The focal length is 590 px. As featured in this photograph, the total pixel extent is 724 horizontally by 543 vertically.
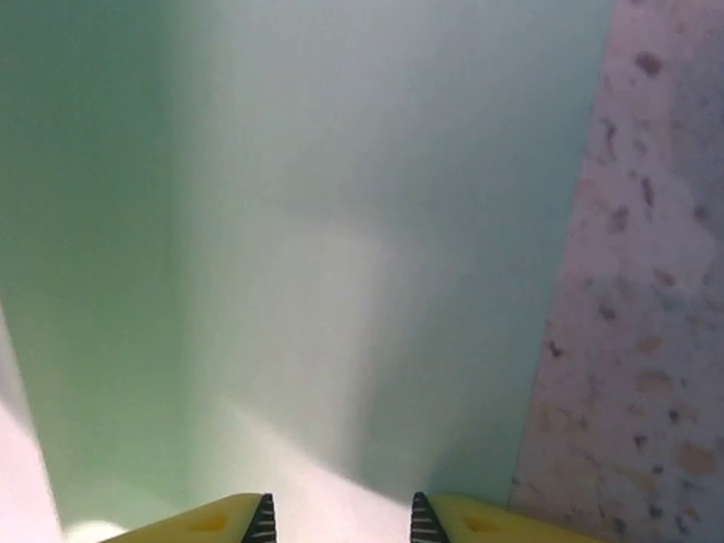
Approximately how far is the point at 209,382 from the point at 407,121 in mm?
65

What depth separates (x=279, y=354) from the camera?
10.3 centimetres

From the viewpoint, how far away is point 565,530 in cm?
7.4

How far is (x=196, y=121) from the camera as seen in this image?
0.337 feet

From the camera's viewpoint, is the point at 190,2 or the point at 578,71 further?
the point at 190,2

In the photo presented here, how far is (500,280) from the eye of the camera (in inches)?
3.10

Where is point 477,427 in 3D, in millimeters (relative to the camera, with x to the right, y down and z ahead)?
(17, 23, 85)

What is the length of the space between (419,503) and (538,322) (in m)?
0.03

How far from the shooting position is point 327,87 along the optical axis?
0.285ft

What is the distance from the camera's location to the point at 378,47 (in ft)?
0.27

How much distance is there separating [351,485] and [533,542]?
37 mm

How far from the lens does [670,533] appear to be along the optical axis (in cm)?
7.3

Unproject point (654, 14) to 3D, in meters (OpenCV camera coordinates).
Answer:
(0.031, -0.027, 0.064)

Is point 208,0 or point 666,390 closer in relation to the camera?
point 666,390

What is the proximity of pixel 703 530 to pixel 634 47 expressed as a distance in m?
0.06

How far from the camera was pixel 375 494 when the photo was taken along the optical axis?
0.320 ft

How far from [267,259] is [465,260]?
0.04 metres

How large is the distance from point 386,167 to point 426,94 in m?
0.01

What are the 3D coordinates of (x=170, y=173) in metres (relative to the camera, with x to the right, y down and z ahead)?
(-0.035, -0.018, 0.109)

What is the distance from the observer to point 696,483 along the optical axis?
70 mm

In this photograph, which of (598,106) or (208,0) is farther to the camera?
(208,0)
